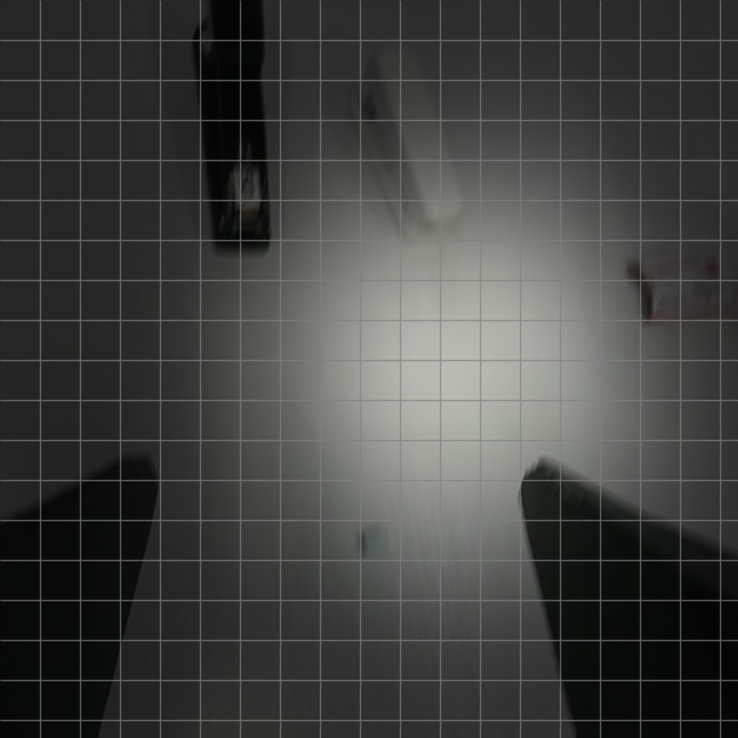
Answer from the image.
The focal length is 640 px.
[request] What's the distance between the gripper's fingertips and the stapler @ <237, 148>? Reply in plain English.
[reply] The stapler @ <237, 148> sits 238 millimeters from the gripper's fingertips.
